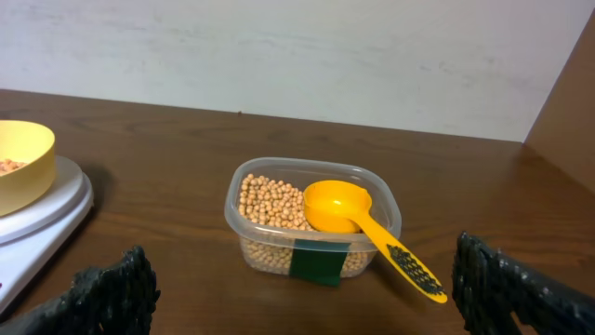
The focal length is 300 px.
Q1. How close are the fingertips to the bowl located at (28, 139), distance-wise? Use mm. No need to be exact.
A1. 351mm

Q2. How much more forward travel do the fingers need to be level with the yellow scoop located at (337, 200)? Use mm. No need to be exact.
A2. 183mm

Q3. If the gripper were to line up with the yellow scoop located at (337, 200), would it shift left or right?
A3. right

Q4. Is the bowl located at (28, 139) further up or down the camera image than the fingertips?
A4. up

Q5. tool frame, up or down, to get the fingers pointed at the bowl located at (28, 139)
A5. down

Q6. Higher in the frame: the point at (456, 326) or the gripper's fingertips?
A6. the gripper's fingertips

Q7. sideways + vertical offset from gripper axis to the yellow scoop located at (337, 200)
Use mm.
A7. 41mm right; 82mm down

